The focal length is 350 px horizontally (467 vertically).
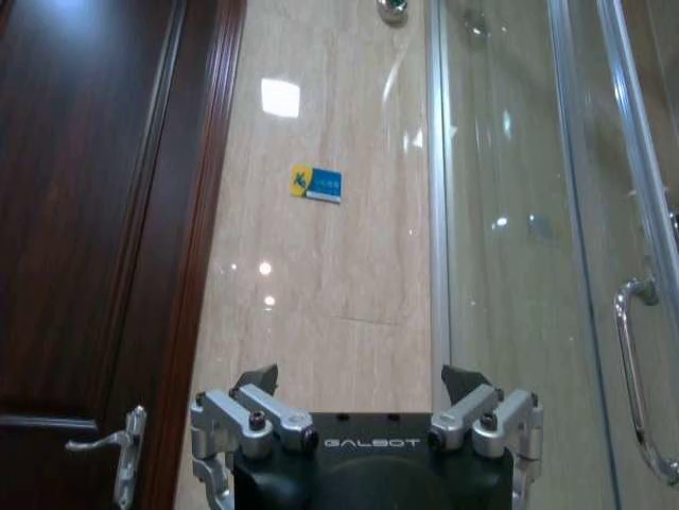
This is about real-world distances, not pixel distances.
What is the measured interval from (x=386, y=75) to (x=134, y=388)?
0.826 meters

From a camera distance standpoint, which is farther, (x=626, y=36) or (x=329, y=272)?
(x=329, y=272)

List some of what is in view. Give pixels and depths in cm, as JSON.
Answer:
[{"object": "handle", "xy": [637, 372], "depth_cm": 36.1}]

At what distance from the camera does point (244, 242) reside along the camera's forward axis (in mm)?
739

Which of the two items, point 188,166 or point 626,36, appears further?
point 188,166

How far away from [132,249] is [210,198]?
22.5 cm

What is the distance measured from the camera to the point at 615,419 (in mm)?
376

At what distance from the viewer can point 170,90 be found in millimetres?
902

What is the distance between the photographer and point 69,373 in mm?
707

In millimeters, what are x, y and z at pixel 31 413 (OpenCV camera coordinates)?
(-611, 230, 679)

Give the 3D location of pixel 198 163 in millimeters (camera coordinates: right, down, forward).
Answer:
(-310, -157, 753)

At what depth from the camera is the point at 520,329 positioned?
1.773ft

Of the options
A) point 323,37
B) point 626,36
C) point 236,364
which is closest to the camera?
point 626,36

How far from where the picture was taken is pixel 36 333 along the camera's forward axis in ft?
2.338

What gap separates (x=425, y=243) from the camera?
827 millimetres

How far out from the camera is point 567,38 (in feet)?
1.629

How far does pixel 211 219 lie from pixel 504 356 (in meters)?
0.593

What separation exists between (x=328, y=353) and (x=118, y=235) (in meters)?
0.527
